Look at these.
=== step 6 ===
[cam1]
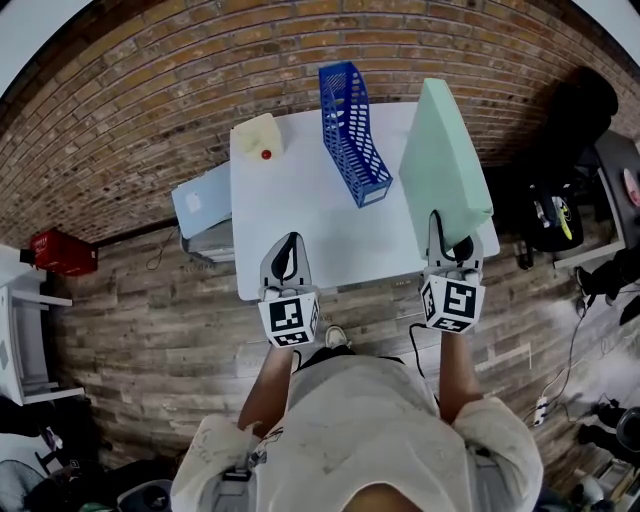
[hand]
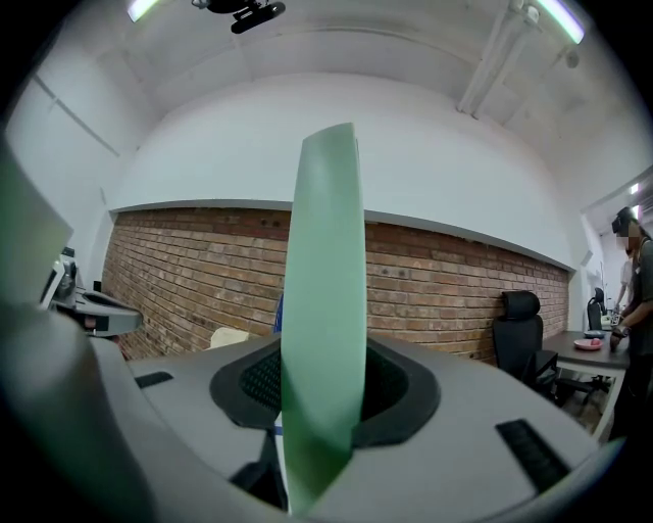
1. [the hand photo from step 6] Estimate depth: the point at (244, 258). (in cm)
around 72.3 centimetres
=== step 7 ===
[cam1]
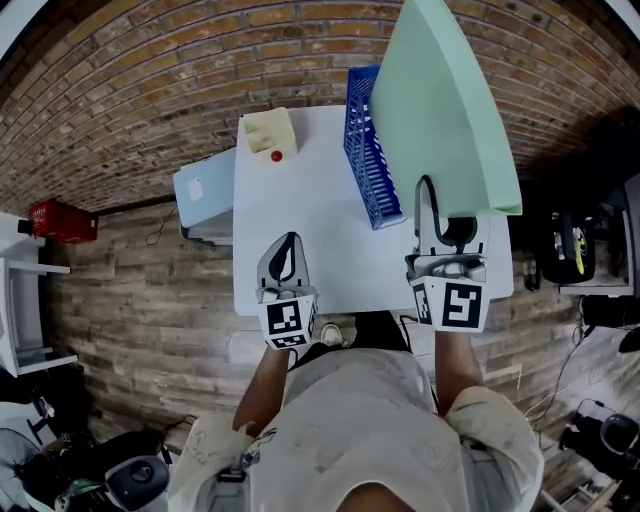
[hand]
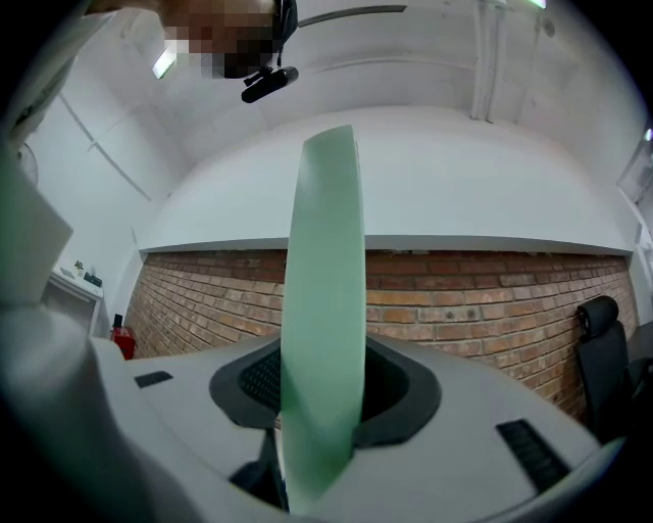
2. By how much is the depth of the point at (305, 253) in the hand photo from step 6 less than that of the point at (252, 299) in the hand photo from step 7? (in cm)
53.0 centimetres
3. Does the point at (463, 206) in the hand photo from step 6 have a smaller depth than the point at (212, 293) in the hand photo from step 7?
yes
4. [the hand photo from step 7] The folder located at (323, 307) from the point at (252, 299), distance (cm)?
around 65.0 centimetres
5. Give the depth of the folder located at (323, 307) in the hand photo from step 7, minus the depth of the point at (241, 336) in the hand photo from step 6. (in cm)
-41.0 centimetres
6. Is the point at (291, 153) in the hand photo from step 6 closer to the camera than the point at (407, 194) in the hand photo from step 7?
no
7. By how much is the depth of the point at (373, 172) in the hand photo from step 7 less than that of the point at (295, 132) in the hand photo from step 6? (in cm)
11.2 centimetres
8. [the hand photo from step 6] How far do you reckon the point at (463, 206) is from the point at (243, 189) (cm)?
around 107.9 centimetres
